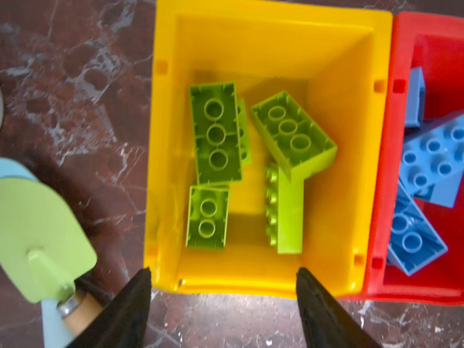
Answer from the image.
Question: Which sits nearest the claw tips: the yellow bin at <315, 52> or the red plastic bin at <463, 52>? Reply in plain English.
Answer: The yellow bin is the nearer one.

